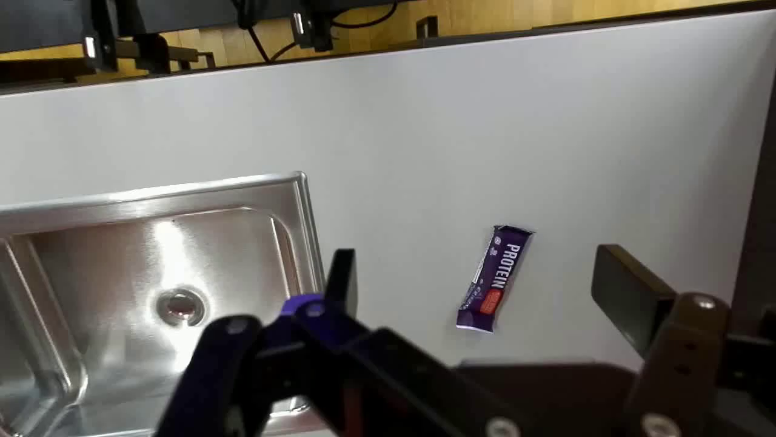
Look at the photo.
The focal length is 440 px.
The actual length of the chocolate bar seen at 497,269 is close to 136mm.
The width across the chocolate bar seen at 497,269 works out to 43mm.
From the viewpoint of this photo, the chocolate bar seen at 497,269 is 522mm away.
